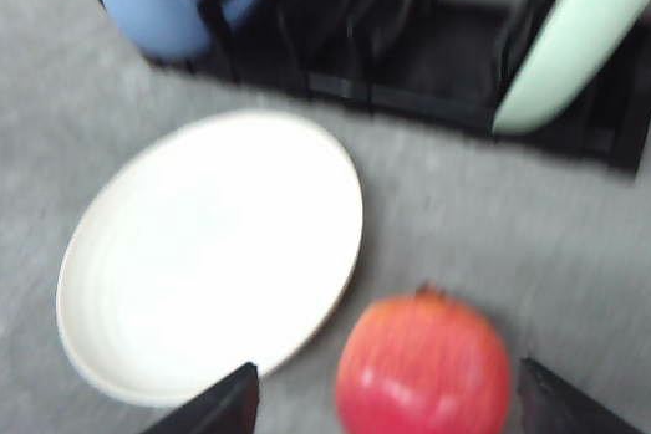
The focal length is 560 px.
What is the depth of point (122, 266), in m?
0.378
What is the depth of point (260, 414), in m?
0.307
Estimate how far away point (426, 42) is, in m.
0.412
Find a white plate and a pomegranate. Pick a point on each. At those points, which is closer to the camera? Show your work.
White plate: at (213, 253), depth ≈ 37.1 cm
Pomegranate: at (425, 383), depth ≈ 21.8 cm
Compare the depths: 21.8 < 37.1
Answer: pomegranate
